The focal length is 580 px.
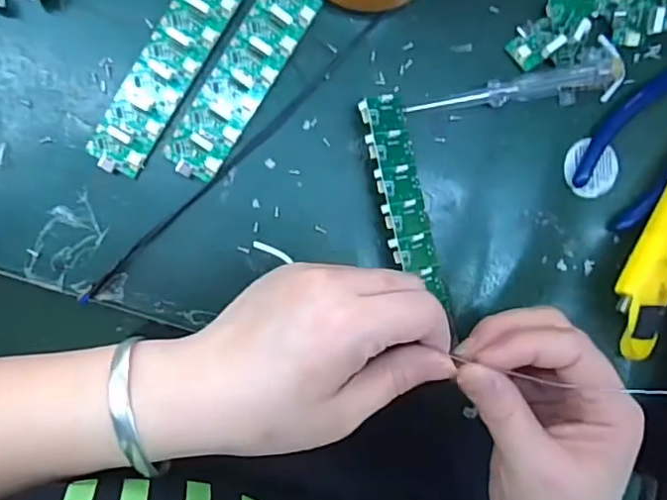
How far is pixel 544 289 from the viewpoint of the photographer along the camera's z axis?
0.35 meters

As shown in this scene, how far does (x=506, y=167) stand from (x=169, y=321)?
21.6cm

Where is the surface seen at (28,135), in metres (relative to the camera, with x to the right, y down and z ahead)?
(-0.167, -0.063, 0.313)

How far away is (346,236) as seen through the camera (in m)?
0.33

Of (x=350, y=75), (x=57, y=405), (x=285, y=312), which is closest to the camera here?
(x=285, y=312)

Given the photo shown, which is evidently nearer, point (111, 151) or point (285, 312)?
point (285, 312)

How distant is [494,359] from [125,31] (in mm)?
259

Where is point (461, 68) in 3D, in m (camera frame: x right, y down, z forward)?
(0.075, -0.106, 0.342)

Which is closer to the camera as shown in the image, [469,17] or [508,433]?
[508,433]

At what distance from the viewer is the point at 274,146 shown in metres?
0.33

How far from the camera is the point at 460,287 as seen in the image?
0.34 meters

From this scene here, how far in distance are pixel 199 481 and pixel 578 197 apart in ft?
0.87

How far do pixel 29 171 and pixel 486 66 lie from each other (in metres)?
0.27

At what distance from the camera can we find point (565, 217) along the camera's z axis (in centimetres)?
35.1

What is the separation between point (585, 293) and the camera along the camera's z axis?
35.6 cm

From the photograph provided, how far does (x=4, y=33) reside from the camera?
12.26 inches

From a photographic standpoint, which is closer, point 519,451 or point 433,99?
point 519,451

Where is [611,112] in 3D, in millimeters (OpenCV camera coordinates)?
(163, -81, 346)

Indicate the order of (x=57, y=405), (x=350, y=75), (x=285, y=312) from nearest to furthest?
1. (x=285, y=312)
2. (x=57, y=405)
3. (x=350, y=75)

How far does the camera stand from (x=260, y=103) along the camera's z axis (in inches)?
12.75

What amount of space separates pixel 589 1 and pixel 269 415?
0.942 ft

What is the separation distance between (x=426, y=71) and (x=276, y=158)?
10.2cm

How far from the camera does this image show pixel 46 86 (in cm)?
31.5
